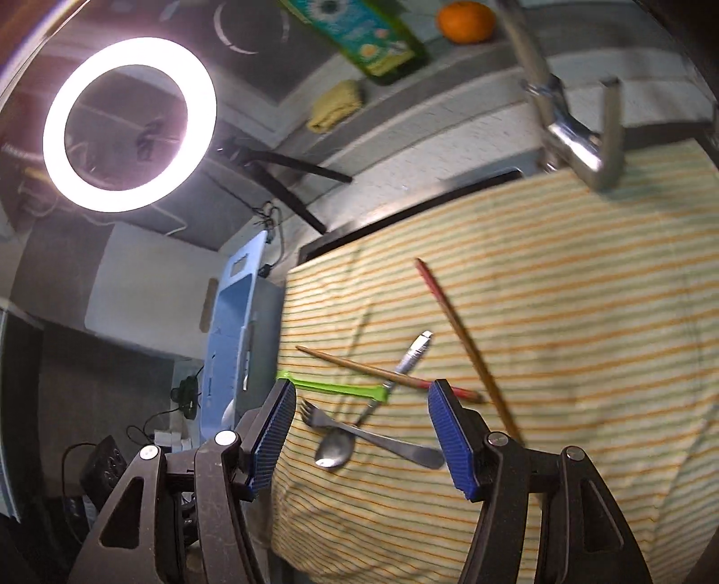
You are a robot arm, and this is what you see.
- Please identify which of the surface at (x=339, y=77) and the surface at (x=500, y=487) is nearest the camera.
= surface at (x=500, y=487)
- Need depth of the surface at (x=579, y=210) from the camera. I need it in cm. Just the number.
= 14.9
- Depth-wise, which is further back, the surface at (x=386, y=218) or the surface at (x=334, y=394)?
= surface at (x=386, y=218)
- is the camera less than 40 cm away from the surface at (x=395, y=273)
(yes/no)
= Yes
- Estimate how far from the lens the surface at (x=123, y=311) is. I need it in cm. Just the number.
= 46.7
